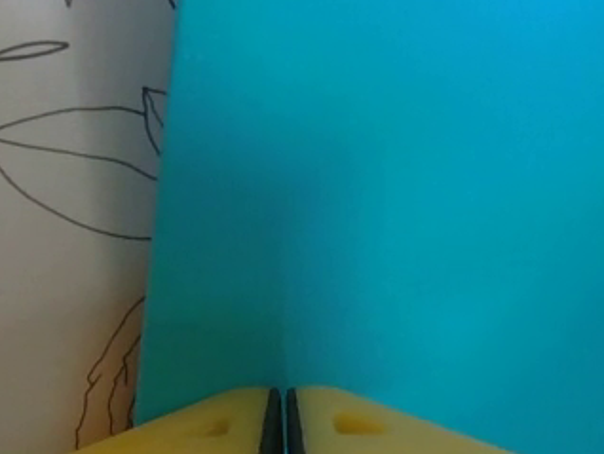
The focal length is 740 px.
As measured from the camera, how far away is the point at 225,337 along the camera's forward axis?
0.298ft

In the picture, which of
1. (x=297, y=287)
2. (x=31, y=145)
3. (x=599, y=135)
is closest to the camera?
(x=31, y=145)

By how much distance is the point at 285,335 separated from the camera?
0.095 meters

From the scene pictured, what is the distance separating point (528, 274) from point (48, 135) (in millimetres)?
75

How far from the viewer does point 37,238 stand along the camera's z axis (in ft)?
0.252

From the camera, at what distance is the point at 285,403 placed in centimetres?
9.6

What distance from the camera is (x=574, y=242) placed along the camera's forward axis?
11.9cm

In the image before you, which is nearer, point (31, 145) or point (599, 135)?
point (31, 145)

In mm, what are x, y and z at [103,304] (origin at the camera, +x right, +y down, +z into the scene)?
(-22, 9, 83)

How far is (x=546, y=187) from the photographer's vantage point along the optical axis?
0.113 metres

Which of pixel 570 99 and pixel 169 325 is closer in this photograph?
pixel 169 325

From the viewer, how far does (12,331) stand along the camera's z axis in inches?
3.07

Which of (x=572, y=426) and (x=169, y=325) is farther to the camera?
(x=572, y=426)

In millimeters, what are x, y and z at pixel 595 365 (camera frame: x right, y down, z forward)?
(49, 23, 130)

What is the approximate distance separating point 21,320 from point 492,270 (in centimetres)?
6.7

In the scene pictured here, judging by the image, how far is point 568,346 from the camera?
12.5 centimetres

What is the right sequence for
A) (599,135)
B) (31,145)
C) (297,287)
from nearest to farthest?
(31,145) → (297,287) → (599,135)

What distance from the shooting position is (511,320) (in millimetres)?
116

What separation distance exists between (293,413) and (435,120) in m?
0.042

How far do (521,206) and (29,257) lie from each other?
0.070 m

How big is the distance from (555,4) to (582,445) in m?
0.075

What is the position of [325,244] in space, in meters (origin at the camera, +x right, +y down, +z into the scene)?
(0.003, 0.002, 0.095)
